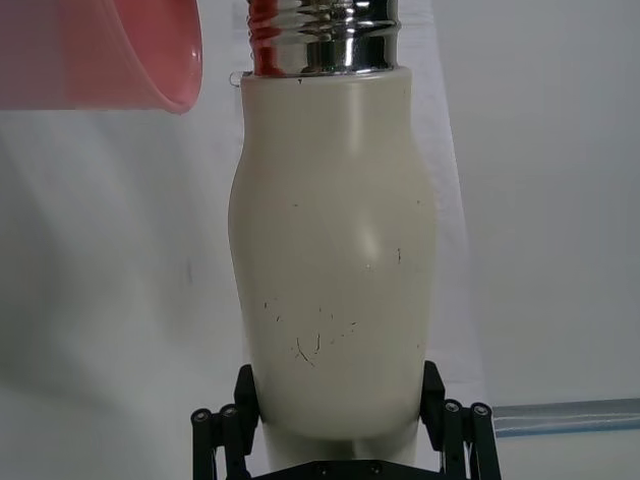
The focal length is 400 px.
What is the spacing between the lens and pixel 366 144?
0.100 metres

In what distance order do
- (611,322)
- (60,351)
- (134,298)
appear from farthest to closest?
(611,322) > (134,298) > (60,351)

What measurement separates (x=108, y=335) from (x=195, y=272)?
0.138 m

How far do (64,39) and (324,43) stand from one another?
0.057 meters

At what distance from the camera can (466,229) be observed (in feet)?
1.838

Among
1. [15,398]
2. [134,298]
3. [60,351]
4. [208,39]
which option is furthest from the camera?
[208,39]

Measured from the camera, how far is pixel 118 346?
221mm

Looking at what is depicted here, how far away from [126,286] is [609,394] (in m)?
0.828

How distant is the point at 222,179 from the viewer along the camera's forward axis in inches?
17.87

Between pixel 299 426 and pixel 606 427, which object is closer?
pixel 299 426

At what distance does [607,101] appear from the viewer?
0.652 metres

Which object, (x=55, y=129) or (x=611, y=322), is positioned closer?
(x=55, y=129)

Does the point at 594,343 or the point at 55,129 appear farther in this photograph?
the point at 594,343

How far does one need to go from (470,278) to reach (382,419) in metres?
0.445

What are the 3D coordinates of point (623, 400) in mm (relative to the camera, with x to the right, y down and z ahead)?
(546, 289, 705)

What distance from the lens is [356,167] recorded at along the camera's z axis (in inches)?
3.96

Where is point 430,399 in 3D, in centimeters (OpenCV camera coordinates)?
(4.2, 6.0, 14.8)

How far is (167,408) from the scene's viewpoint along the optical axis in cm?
27.1

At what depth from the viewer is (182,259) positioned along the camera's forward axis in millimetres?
321

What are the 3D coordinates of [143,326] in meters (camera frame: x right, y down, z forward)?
(-0.110, 0.055, 0.250)

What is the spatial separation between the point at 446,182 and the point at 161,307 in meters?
0.433

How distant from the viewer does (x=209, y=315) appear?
0.370m

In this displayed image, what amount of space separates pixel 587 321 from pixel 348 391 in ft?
2.417
